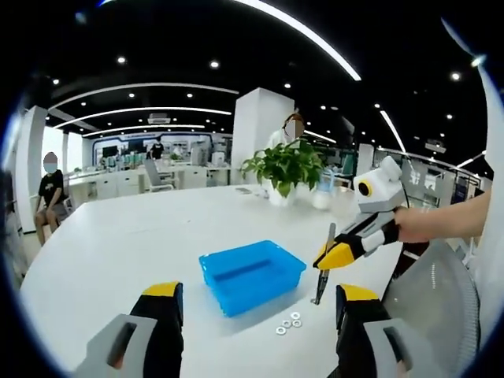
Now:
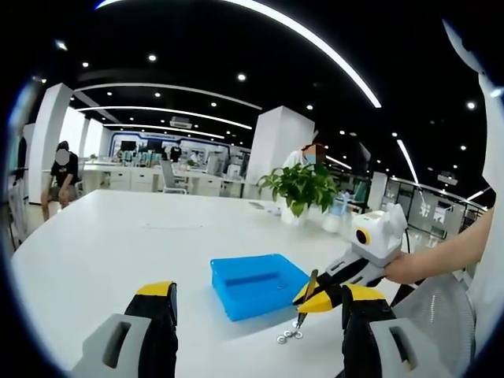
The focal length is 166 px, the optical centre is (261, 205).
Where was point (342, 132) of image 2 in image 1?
[323, 107]
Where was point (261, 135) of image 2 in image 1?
[241, 119]
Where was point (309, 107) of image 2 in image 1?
[287, 85]
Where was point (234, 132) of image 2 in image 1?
[213, 120]
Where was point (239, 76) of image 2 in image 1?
[212, 64]
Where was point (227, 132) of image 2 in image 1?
[207, 121]
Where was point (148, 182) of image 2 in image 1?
[134, 184]
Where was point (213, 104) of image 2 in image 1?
[189, 95]
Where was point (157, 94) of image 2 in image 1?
[132, 95]
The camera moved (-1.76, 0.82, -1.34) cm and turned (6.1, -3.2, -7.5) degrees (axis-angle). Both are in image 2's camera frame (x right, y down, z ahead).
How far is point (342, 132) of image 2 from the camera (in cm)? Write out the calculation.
Same point in image 1: (323, 107)
Lens distortion: too large to triangulate
Depth by eye ≈ 349.3 cm
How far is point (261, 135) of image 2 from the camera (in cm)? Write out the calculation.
Same point in image 1: (241, 119)
Lens distortion: too large to triangulate
Depth by eye ≈ 348.9 cm
